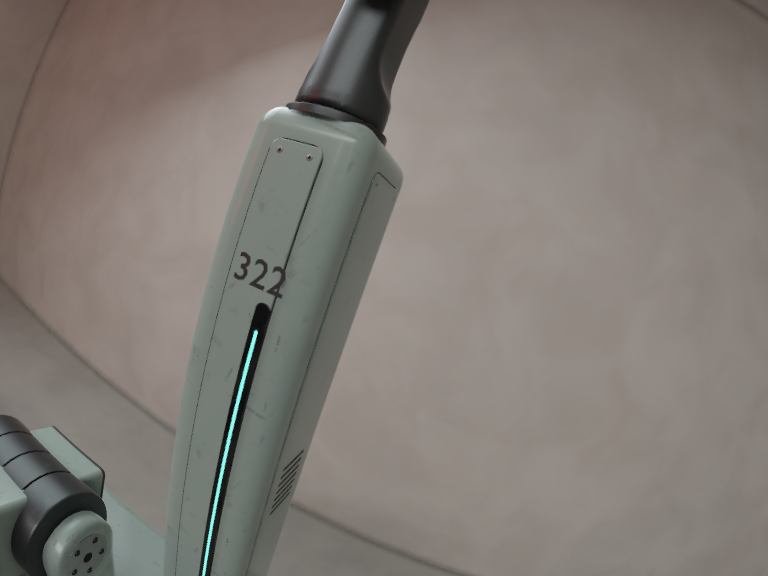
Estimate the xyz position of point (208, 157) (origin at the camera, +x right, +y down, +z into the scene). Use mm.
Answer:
(-832, -619, 1689)

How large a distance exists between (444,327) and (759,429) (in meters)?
1.612

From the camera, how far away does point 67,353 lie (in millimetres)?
1962

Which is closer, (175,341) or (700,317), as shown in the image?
(700,317)

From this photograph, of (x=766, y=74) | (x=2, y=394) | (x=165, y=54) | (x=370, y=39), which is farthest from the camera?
(x=165, y=54)

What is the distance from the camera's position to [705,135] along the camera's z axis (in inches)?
46.57

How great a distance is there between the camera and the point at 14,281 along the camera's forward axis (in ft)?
7.279

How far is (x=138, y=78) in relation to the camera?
5.907 ft

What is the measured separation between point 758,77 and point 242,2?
8.553ft

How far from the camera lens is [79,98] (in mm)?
1949

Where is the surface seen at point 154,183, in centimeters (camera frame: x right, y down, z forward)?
(-119.1, -54.2, 177.7)

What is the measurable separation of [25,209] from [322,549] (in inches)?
123.03

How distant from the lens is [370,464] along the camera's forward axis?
157.9 cm

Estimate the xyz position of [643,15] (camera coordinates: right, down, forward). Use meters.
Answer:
(1.147, -1.205, 1.197)

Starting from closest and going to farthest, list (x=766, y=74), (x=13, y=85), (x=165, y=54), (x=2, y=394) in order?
(x=766, y=74)
(x=2, y=394)
(x=165, y=54)
(x=13, y=85)

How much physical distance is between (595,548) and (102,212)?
3124mm

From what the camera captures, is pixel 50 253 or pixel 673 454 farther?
pixel 50 253

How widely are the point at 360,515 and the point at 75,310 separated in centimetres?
209.3

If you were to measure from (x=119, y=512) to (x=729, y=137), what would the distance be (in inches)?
86.45

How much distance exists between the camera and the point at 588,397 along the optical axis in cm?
136.4

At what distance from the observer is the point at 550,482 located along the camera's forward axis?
1.408m

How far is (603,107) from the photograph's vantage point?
1.289 metres

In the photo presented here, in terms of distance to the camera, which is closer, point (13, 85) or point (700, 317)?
point (700, 317)
